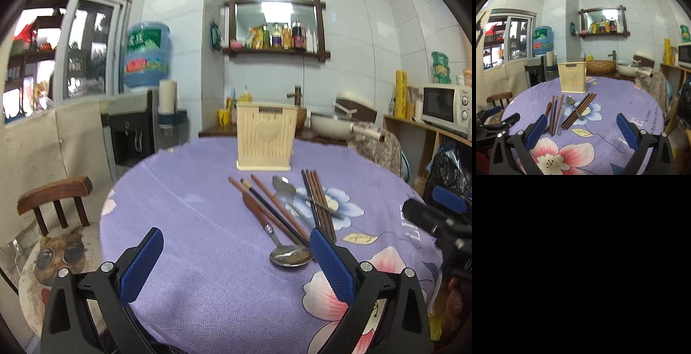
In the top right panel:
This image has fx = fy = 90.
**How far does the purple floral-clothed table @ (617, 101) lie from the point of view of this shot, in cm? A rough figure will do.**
That's 32 cm.

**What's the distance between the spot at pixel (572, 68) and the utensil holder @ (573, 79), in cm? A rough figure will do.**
approx 5 cm

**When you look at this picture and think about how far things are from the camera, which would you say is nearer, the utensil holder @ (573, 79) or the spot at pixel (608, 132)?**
The spot at pixel (608, 132), I think.

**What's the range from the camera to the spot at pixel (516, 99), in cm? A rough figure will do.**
Roughly 38 cm.

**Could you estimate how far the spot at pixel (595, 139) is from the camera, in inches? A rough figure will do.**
It's 7 in away.

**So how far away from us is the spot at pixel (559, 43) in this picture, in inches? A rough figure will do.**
Somewhere near 39 in.

